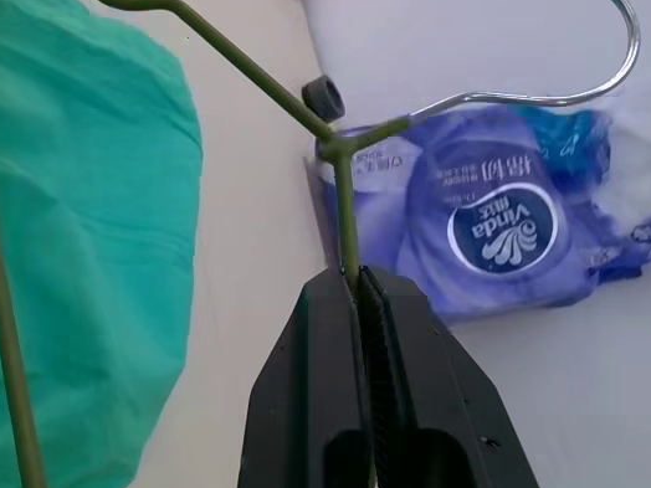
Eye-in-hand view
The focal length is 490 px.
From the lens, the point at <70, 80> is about 25.5 centimetres away.
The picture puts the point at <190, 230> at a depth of 29.8 centimetres.
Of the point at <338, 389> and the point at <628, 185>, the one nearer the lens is the point at <338, 389>.
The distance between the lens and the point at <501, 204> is 53.5 centimetres.
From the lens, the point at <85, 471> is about 18.2 centimetres away.
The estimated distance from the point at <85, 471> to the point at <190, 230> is 15.0 centimetres.
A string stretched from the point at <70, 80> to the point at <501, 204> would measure 43.4 centimetres.
